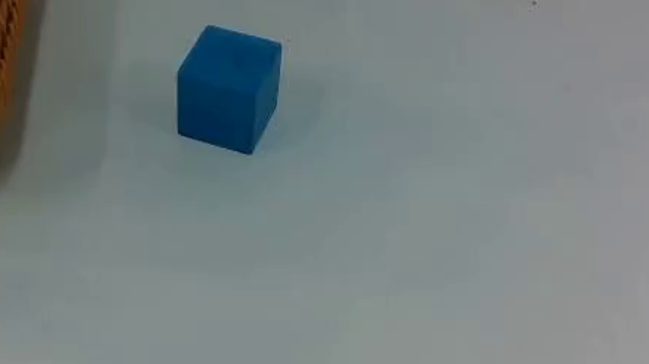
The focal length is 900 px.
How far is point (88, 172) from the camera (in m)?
0.54
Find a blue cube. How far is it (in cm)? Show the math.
Location: (230, 76)
Edges: (213, 143), (241, 33)
Size in pixels = sqrt((241 - 213)^2 + (143 - 33)^2) = 114 px
Actual size: about 6.8 cm
Distance = focal length * actual size / size in pixels = 900 * 6.8 / 114 = 53.7 cm
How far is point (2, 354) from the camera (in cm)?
45.6
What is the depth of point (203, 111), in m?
0.54
